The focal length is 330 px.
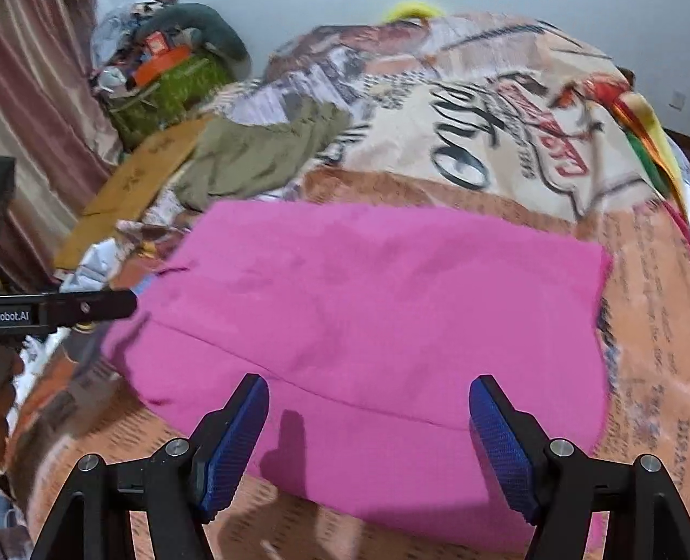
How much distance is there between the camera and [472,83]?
43.0 centimetres

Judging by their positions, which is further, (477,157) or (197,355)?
(477,157)

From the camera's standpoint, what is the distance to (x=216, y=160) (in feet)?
1.591

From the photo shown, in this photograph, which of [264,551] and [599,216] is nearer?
[264,551]

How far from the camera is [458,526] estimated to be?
0.100 m

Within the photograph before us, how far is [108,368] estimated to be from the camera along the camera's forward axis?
201 mm

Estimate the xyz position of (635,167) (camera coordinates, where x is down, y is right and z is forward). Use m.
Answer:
(-0.115, 0.276, 0.216)

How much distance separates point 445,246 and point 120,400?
233mm

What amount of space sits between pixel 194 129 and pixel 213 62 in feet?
3.309

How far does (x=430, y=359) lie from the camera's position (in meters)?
0.157

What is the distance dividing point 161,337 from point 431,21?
775 millimetres

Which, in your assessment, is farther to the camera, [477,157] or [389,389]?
[477,157]

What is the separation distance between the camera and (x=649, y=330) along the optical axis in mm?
166

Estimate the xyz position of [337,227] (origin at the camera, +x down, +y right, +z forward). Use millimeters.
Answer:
(-36, -5, 226)

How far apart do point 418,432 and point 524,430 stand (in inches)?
2.59

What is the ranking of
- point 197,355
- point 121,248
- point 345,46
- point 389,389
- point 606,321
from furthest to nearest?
point 345,46 > point 121,248 > point 606,321 > point 197,355 > point 389,389

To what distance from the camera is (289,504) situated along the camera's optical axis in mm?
118

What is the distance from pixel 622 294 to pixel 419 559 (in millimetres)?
240

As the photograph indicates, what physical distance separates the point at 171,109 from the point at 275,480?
167.2 cm

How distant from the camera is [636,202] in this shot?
0.206 m

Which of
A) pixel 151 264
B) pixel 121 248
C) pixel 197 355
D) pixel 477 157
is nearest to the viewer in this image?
pixel 197 355

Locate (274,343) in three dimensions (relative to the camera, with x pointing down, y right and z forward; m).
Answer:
(0.032, -0.036, 0.167)

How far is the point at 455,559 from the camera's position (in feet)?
0.313
